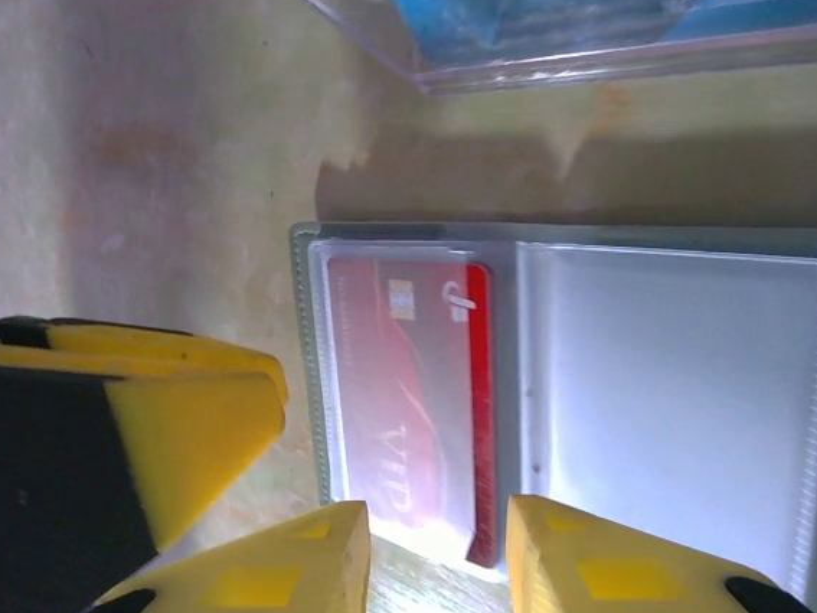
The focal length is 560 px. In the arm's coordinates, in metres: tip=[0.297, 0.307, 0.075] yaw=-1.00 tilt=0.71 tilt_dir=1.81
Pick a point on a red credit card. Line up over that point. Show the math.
Red credit card: at (409, 319)
Spot straight below the gripper: (571, 421)
Gap right in the image ~ -0.046 m
Gap up in the image ~ 0.019 m
Image right, in the arm's axes = (cos(yaw), sin(yaw)) = (cos(-1.00), sin(-1.00)) = (0.540, -0.841)
Image up, in the arm's axes = (-sin(yaw), cos(yaw)) = (0.841, 0.540)
Move = gap right * image right + gap up * image up = -0.046 * (0.540, -0.841) + 0.019 * (0.841, 0.540) = (-0.009, 0.049) m
Target = tip + move = (0.297, 0.307) + (-0.009, 0.049) = (0.288, 0.356) m
Distance to move = sqrt((-0.009)**2 + 0.049**2) = 0.050 m
Lined up before the move (within 0.02 m)? 0.050 >= 0.02, so no
